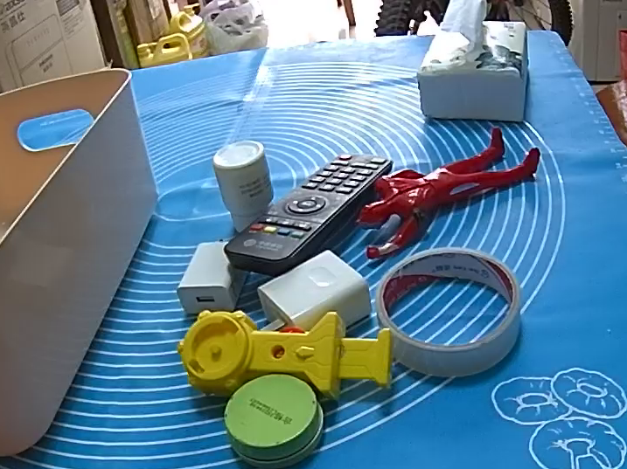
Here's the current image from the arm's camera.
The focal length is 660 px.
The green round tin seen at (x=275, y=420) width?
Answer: about 48 mm
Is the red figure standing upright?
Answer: No, it is lying on the table.
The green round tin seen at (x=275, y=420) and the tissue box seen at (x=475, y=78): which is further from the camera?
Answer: the tissue box
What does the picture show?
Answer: A blue-covered table holds a remote, a red figure, a roll of tape, two white power adapters, a yellow toy part, a green round tin, a white bottle, a tissue box and a large white bin.
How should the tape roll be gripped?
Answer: Pinch its ring wall from above.
